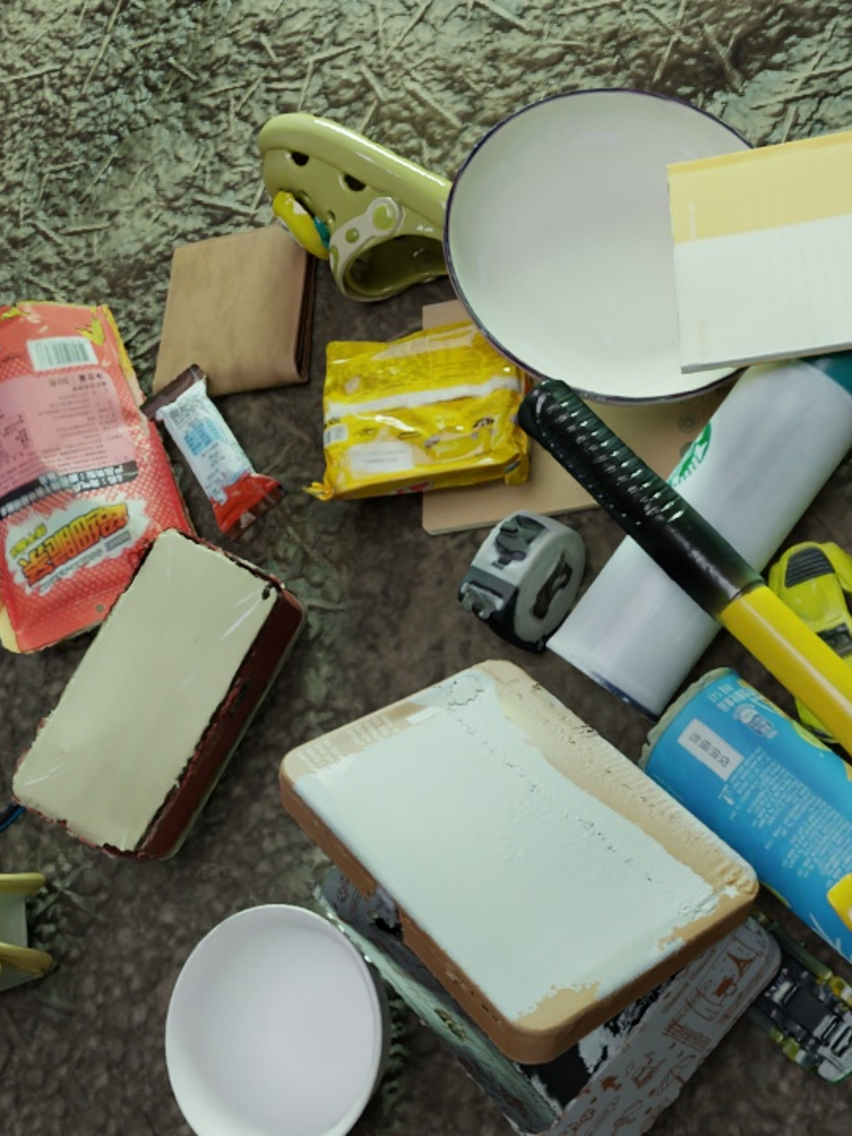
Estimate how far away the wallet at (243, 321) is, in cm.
89.9
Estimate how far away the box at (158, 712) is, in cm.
77.7
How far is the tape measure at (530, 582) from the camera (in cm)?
74.5
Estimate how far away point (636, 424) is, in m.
0.80
